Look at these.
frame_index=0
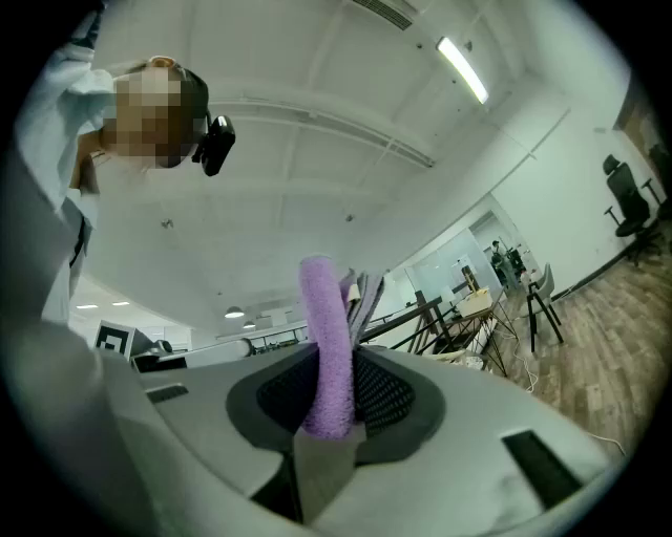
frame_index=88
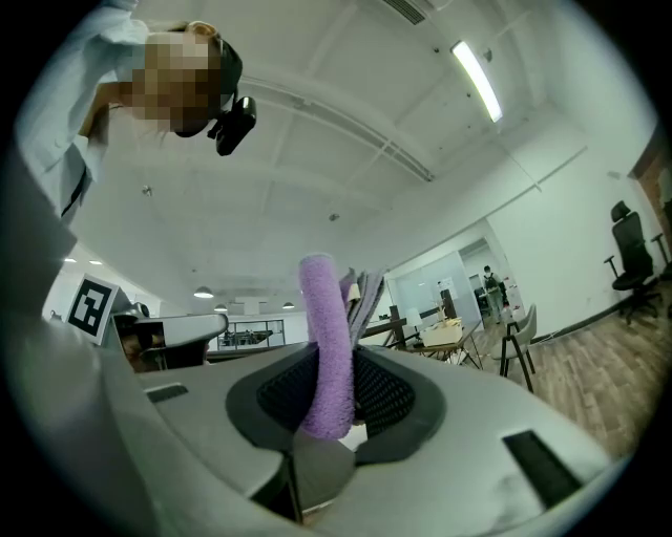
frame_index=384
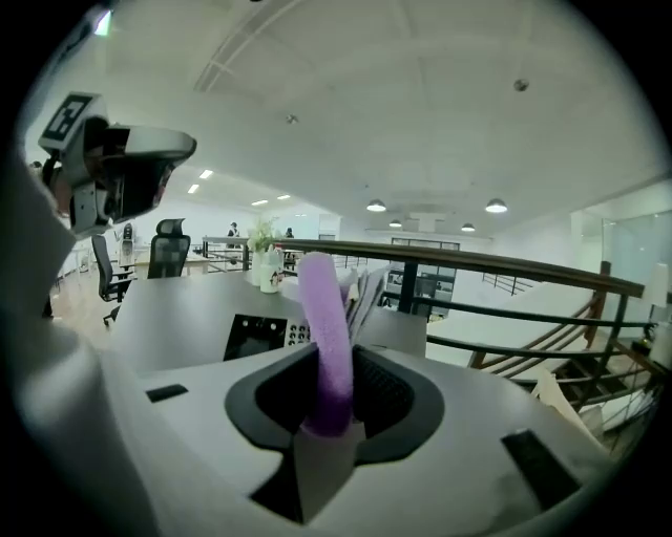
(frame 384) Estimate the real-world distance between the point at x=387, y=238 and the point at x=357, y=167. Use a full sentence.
The point at x=357, y=167 lies at a distance from the point at x=387, y=238 of about 4.49 m.
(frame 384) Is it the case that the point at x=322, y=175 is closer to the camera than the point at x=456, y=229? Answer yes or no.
Yes
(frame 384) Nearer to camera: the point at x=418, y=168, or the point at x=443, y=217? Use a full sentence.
Between the point at x=443, y=217 and the point at x=418, y=168, the nearer to the camera turns out to be the point at x=418, y=168.
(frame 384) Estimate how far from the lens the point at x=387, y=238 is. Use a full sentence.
From where the picture was taken, the point at x=387, y=238 is about 7.72 m away.
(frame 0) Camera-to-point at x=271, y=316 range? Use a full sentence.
The estimated depth of the point at x=271, y=316 from the camera is 6.26 m.
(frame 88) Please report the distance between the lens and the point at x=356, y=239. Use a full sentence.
Looking through the camera, the point at x=356, y=239 is about 4.53 m away.
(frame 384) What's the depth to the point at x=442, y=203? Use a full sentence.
Relative to the camera, the point at x=442, y=203 sits at a depth of 5.02 m.
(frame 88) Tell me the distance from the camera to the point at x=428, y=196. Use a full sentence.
The picture puts the point at x=428, y=196 at a depth of 2.78 m.
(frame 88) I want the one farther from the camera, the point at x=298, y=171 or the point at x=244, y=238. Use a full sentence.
From the camera's viewpoint, the farther of the point at x=298, y=171 and the point at x=244, y=238 is the point at x=244, y=238.
